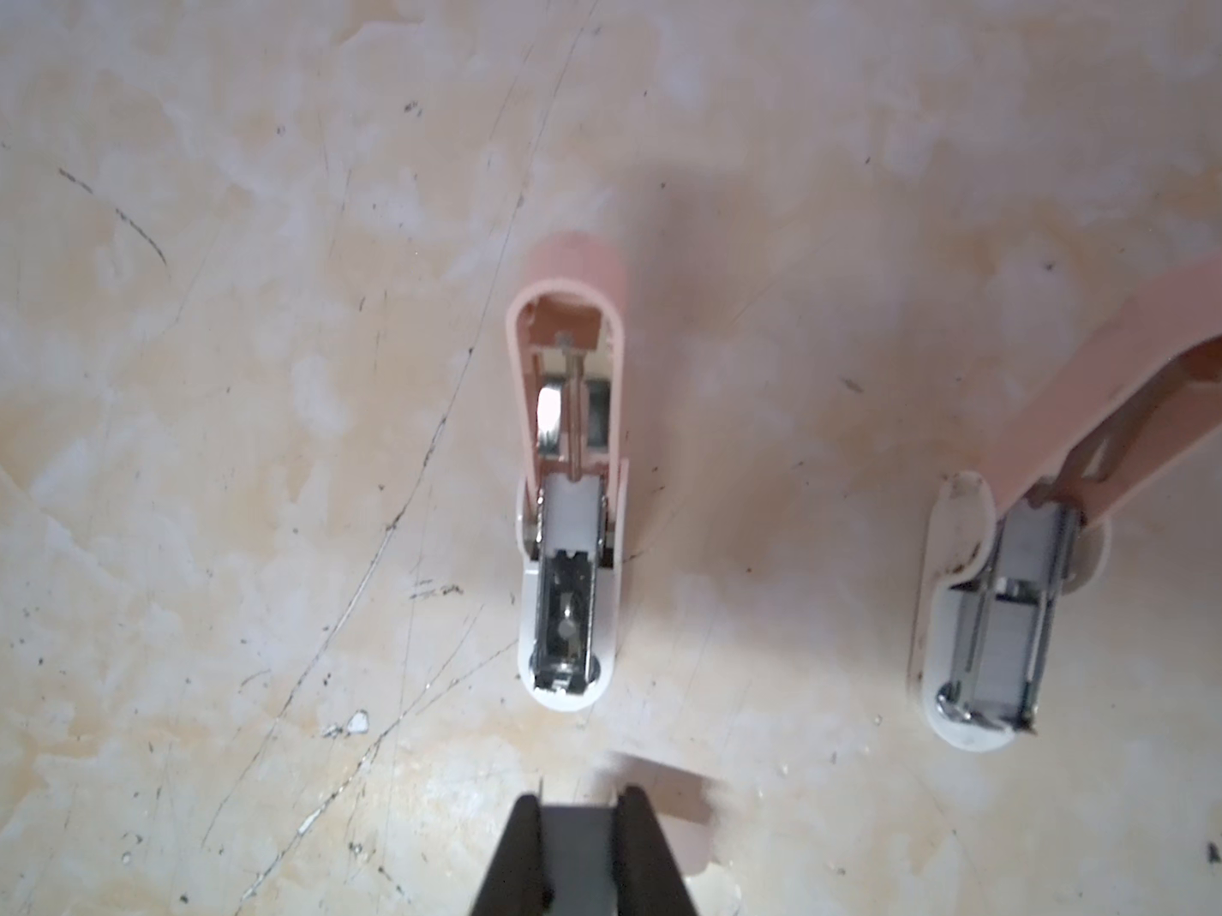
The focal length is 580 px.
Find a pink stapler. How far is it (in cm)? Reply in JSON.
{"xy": [565, 323], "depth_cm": 10.6}
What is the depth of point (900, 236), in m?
0.158
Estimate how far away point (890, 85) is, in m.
0.158
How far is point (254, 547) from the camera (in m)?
0.178
